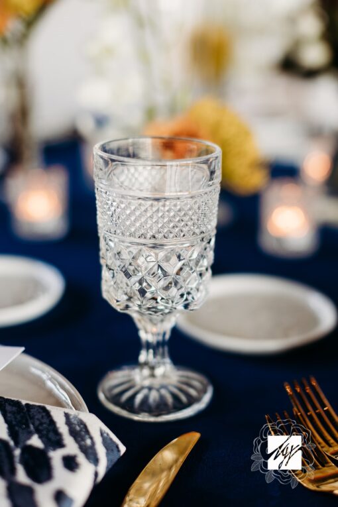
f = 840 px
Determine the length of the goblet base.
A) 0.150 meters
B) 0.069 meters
B)
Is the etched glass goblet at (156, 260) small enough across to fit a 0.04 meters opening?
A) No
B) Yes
A)
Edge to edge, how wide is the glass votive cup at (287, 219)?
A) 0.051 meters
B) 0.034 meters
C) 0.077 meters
A)
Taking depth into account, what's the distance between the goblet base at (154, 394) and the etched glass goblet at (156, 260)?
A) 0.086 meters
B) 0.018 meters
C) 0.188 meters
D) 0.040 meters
A)
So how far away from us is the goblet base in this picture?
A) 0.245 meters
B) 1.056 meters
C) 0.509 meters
C)
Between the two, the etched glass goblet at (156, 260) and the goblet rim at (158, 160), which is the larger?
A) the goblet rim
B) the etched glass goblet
B)
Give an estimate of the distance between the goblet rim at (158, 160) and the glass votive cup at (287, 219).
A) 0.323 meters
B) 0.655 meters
A)
